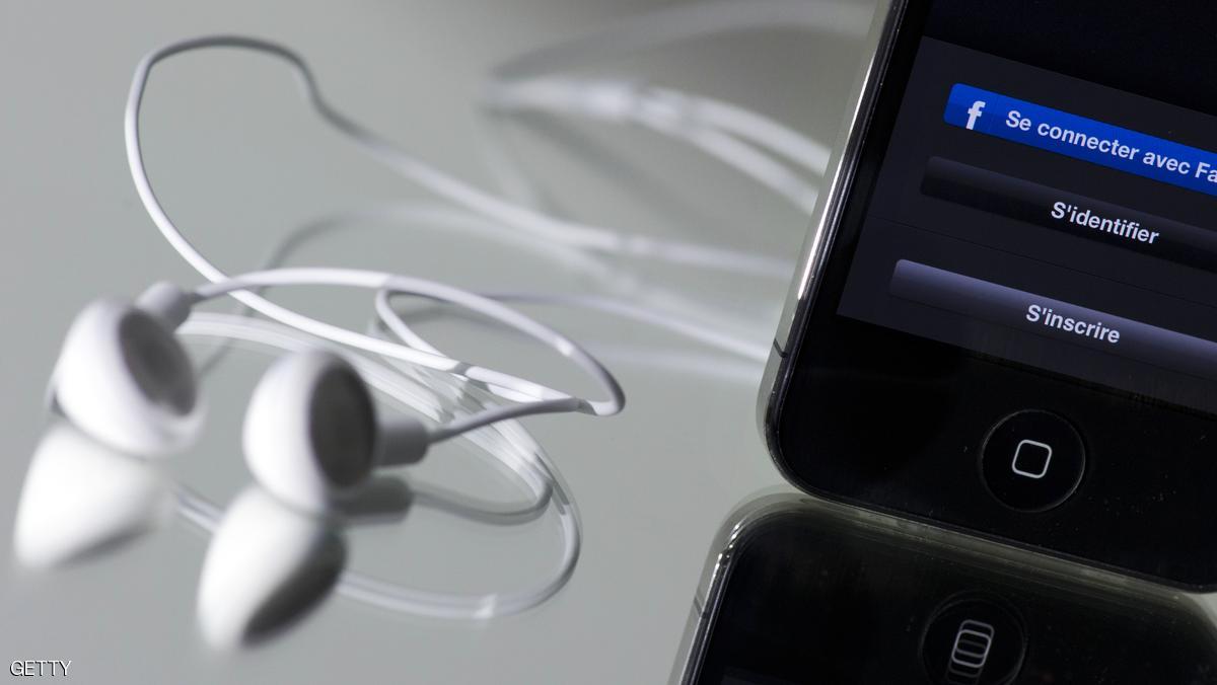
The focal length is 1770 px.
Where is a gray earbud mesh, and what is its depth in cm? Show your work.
Position in the image: (342, 426)
Endpoints: (337, 367), (347, 485)
Apparent size = √((347 − 337)² + (485 − 367)²) = 118 px
Actual size ≈ 1.2 cm
Distance from the camera = focal length × actual size ÷ apparent size = 1770 × 1.2 ÷ 118 = 18.0 cm
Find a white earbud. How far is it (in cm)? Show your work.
Position in the image: (321, 431)
Endpoints: (245, 413), (424, 453)
Apparent size = √((424 − 245)² + (453 − 413)²) = 183 px
Actual size ≈ 1.8 cm
Distance from the camera = focal length × actual size ÷ apparent size = 1770 × 1.8 ÷ 183 = 17.4 cm
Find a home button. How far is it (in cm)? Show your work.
Position in the image: (1032, 460)
Endpoints: (981, 474), (1083, 447)
Apparent size = √((1083 − 981)² + (474 − 447)²) = 106 px
Actual size ≈ 1.2 cm
Distance from the camera = focal length × actual size ÷ apparent size = 1770 × 1.2 ÷ 106 = 20.0 cm
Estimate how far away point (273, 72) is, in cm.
28.4
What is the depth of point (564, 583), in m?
0.187
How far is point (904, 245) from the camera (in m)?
0.203
